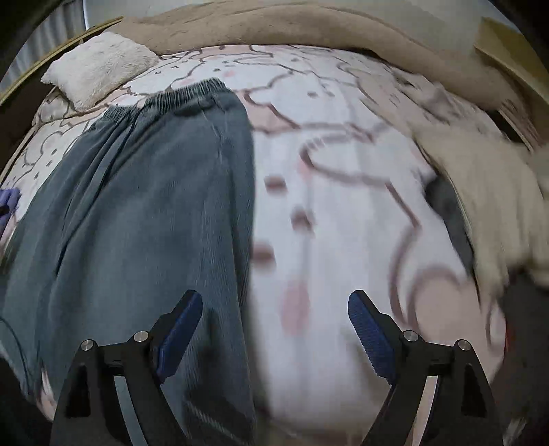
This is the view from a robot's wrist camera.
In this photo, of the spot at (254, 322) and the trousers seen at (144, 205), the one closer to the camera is the spot at (254, 322).
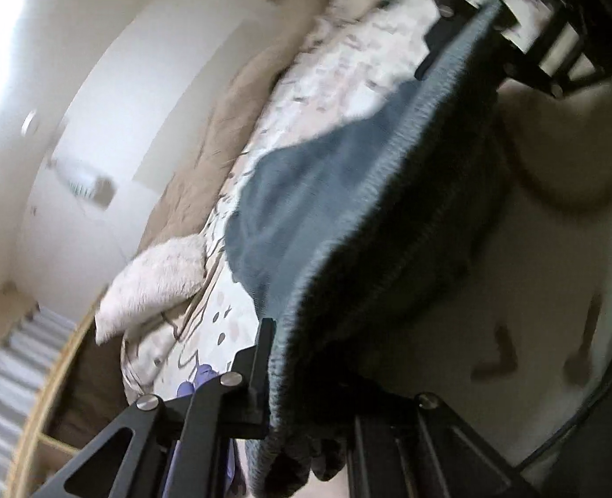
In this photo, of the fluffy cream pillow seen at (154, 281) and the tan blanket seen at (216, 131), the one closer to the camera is the fluffy cream pillow.
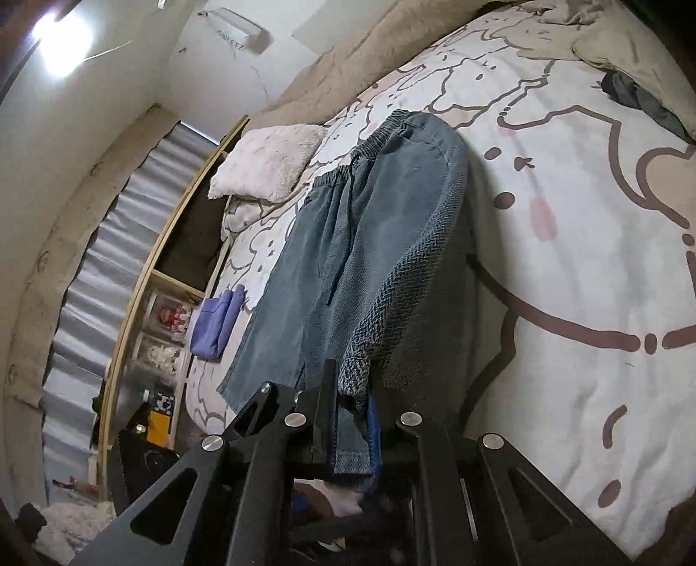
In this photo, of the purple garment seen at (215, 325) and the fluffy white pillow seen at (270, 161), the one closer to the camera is the purple garment.
